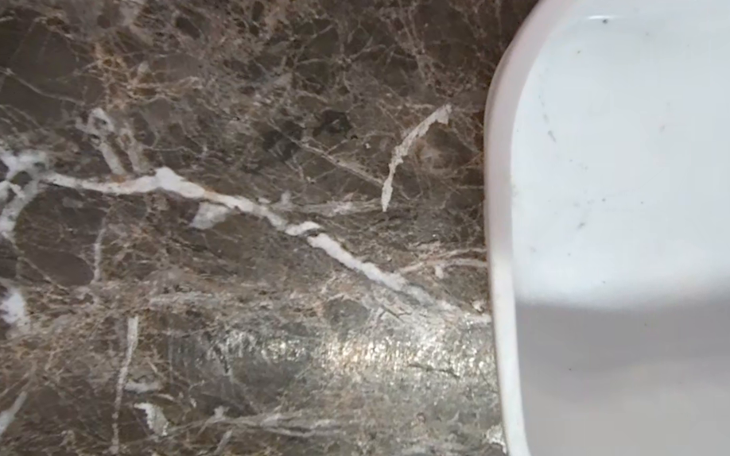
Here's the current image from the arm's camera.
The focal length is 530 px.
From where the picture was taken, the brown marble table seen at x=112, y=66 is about 180 mm away.
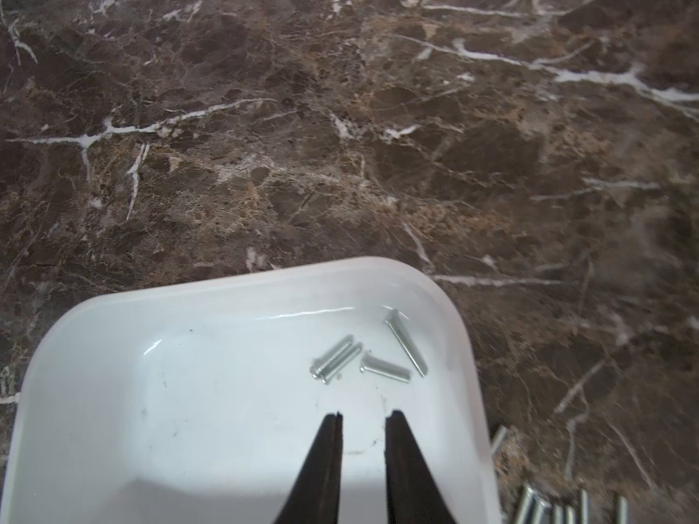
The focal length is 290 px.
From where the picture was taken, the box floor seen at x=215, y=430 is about 212 mm away.
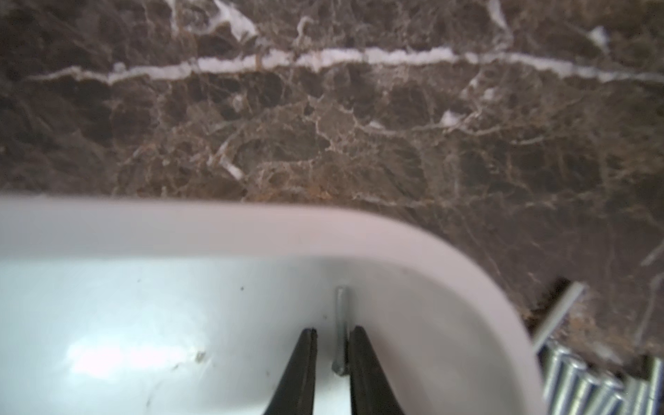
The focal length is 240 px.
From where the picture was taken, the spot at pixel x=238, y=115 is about 99 mm away.
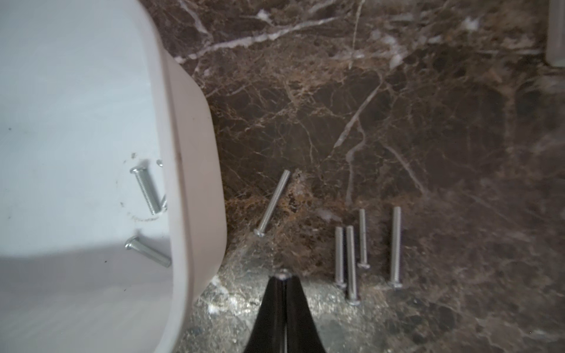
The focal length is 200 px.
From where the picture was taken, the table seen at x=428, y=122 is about 118 mm away.
